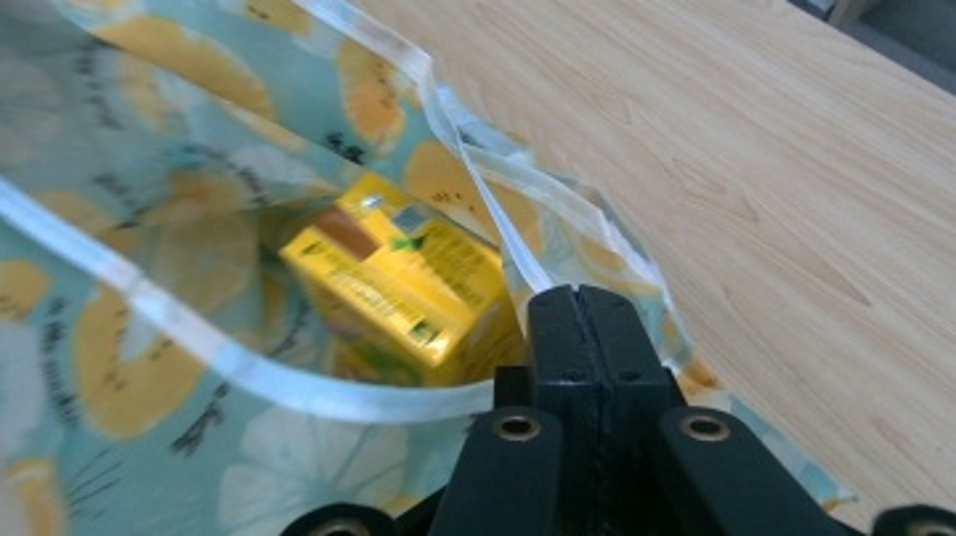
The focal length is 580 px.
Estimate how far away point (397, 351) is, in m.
0.17
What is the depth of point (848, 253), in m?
0.31
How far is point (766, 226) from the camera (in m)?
0.32
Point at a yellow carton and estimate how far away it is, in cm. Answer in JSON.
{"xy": [402, 277], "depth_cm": 16.7}
